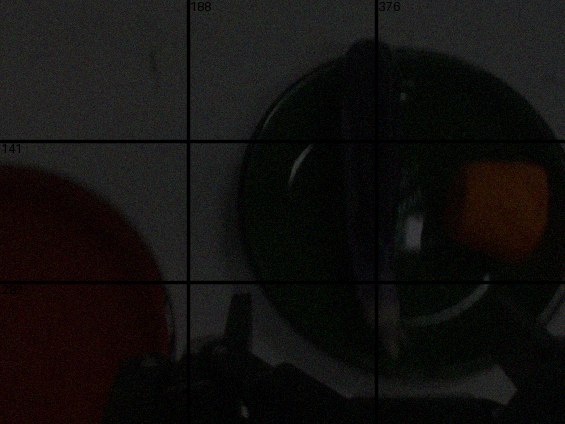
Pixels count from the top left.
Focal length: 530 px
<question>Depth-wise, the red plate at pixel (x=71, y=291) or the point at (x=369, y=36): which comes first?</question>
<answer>the red plate at pixel (x=71, y=291)</answer>
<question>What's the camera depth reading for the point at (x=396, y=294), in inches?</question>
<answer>13.3 inches</answer>
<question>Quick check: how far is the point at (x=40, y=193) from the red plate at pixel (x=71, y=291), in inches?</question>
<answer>2.6 inches</answer>
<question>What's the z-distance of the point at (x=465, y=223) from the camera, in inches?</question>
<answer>13.2 inches</answer>
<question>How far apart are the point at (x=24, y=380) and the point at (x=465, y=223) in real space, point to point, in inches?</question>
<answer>11.5 inches</answer>
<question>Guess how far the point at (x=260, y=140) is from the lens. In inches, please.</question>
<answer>14.2 inches</answer>
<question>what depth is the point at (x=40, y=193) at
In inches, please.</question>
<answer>13.7 inches</answer>
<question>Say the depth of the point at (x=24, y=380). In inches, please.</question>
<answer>13.2 inches</answer>
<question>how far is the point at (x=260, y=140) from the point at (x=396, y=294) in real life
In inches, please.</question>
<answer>5.3 inches</answer>
